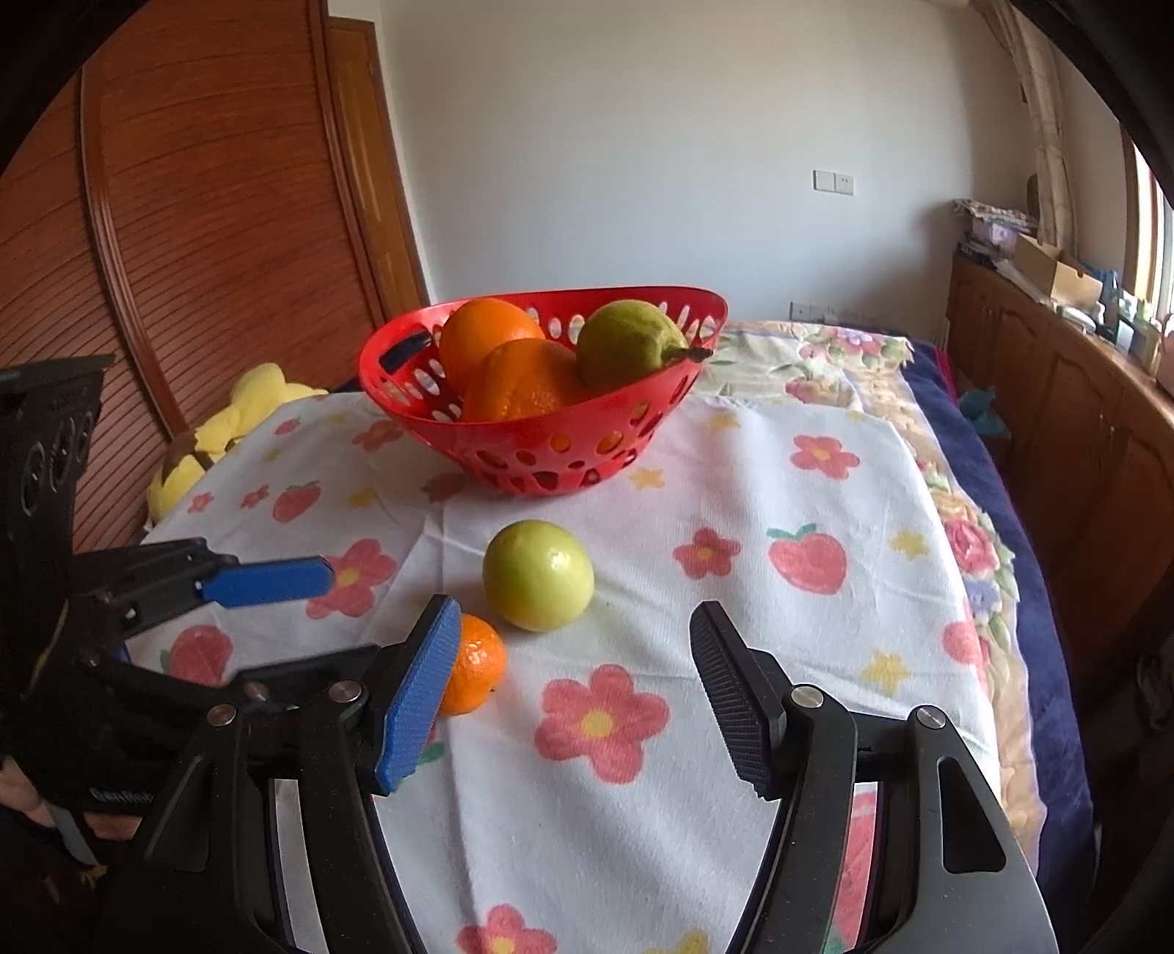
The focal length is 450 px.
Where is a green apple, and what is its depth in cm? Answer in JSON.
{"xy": [539, 576], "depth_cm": 18.5}
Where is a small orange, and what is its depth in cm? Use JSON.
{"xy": [475, 664], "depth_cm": 16.6}
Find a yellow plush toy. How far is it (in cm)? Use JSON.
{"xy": [221, 434], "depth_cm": 55.9}
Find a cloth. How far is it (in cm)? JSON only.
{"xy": [783, 630], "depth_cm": 19.4}
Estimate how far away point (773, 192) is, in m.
1.408
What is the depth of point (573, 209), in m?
1.719
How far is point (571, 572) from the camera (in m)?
0.192
